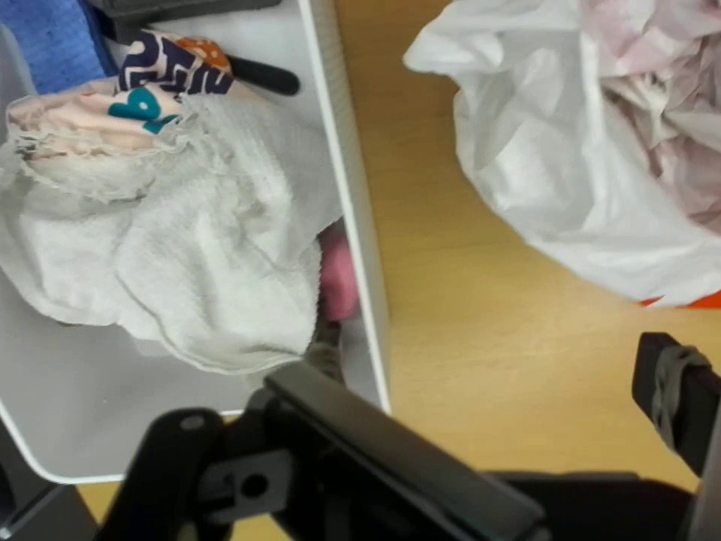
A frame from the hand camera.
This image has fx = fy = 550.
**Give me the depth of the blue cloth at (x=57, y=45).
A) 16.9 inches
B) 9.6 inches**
A)

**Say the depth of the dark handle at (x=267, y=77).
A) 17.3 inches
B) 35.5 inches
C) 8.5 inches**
A)

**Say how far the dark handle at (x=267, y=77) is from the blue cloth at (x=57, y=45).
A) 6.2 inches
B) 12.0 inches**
A)

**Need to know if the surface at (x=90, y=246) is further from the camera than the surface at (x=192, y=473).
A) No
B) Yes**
B)

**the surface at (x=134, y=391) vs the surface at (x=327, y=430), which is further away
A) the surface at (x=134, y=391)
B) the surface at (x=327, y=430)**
A)

